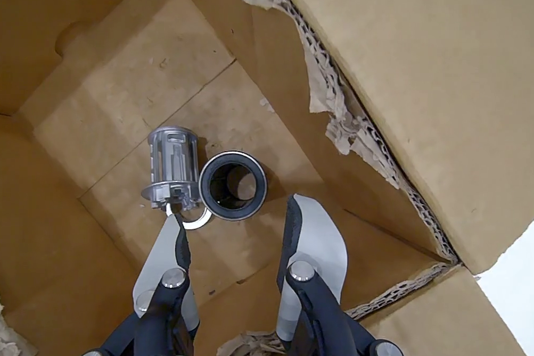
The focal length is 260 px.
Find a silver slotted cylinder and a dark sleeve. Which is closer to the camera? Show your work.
Silver slotted cylinder: at (173, 165), depth ≈ 21.5 cm
Dark sleeve: at (232, 187), depth ≈ 25.8 cm
Compare the depths: 21.5 < 25.8
Closer: silver slotted cylinder
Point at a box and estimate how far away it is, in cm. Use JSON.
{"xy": [413, 69], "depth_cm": 9.4}
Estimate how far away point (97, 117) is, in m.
0.253
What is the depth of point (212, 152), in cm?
25.5
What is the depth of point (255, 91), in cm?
24.3
